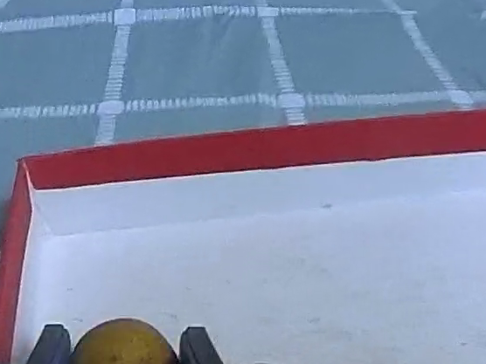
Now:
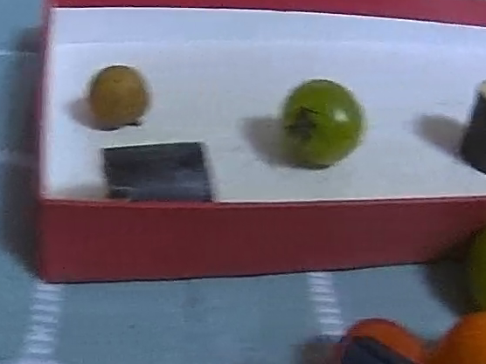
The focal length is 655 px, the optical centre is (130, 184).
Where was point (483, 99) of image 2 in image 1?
out of view
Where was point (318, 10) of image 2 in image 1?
[424, 151]
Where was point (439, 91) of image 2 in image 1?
out of view
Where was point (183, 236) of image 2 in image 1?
out of view
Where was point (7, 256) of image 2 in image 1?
out of view
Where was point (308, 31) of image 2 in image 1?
[410, 184]
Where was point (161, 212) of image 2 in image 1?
out of view
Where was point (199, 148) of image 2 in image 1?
out of view
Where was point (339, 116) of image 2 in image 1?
out of view
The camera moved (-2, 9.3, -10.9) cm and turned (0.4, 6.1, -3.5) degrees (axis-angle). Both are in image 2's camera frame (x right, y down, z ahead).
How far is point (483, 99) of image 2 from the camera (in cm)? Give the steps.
Match in image 1: out of view, so can't triangulate
Depth ≈ 25.1 cm
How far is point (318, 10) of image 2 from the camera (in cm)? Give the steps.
Match in image 1: (424, 151)
Lens distortion: too large to triangulate
Depth ≈ 34.9 cm
